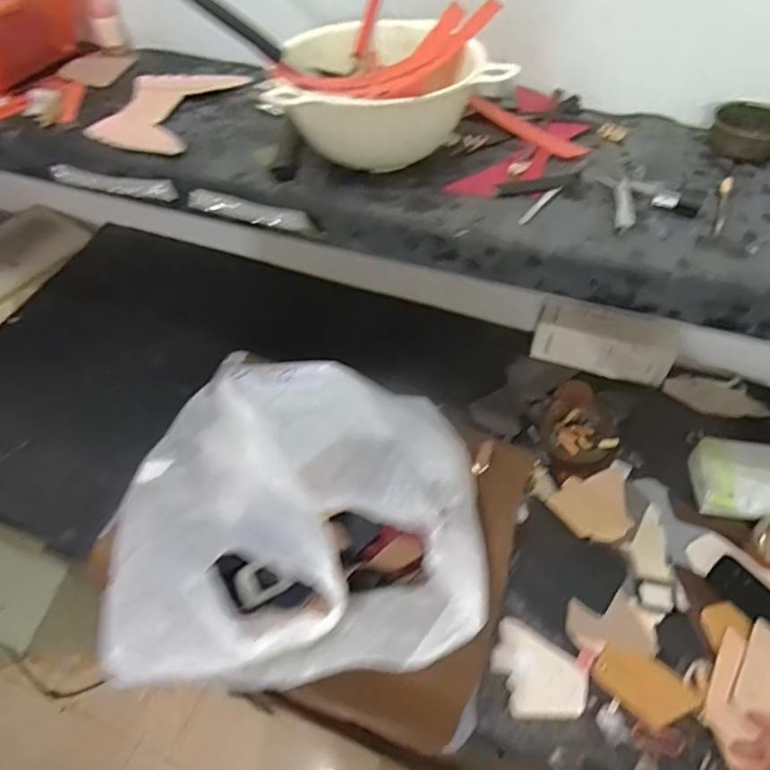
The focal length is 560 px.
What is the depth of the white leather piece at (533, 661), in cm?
64.3
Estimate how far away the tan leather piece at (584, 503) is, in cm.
76.7
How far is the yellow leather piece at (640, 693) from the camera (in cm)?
63.1
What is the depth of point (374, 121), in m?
0.544
